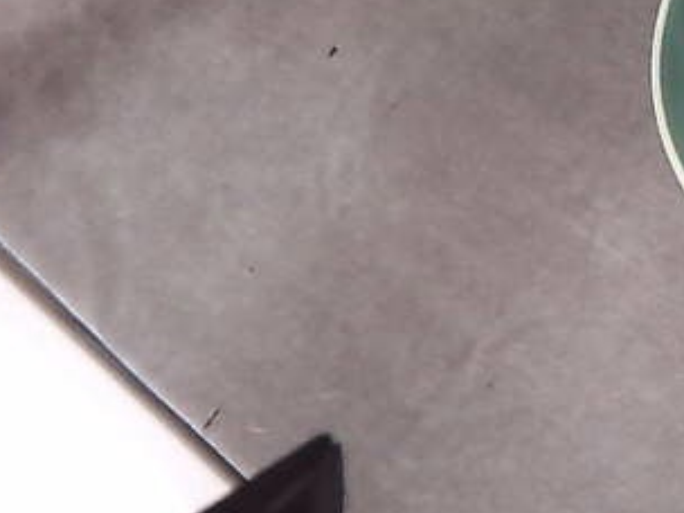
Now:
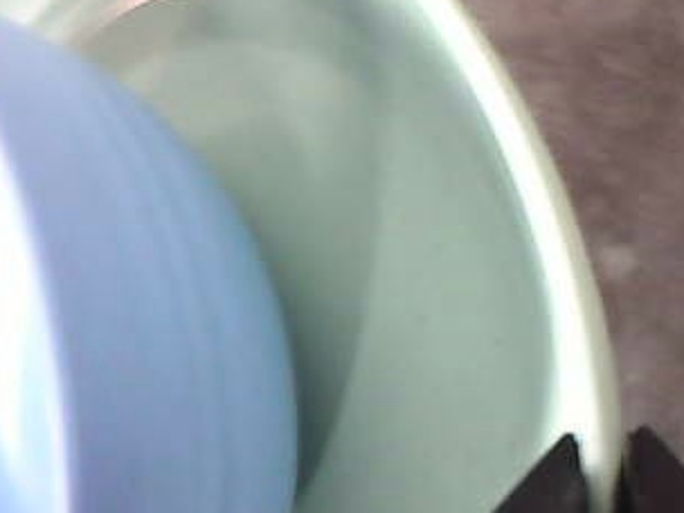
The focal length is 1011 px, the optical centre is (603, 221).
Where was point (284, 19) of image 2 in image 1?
out of view
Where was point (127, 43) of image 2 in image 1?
out of view
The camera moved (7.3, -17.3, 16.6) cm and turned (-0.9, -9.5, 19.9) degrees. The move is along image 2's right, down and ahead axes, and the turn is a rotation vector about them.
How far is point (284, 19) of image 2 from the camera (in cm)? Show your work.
Match in image 1: out of view, so can't triangulate
Depth by eye ~ 17.1 cm
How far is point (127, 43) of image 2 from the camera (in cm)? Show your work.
Match in image 1: out of view, so can't triangulate
Depth by eye ~ 18.6 cm
